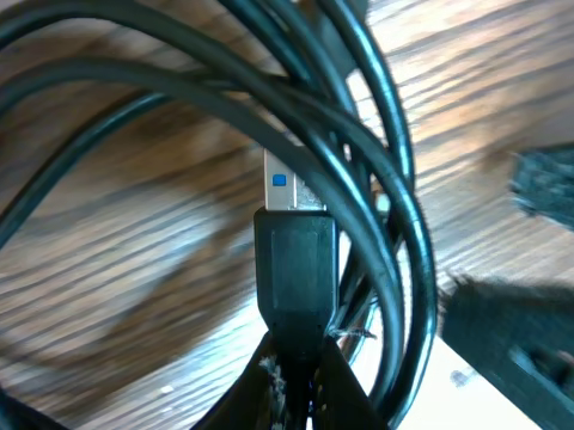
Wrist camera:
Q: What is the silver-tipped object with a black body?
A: A USB plug
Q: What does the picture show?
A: A close-up of a coiled black cable and its connector on a wood-grain surface, with dark gripper parts at the edges.
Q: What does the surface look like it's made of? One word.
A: Wood
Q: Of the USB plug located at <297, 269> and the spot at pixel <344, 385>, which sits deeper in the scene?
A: The USB plug located at <297, 269>.
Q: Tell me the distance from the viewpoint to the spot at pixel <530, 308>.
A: 6.3cm.
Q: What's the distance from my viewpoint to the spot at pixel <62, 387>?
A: 13.0cm.
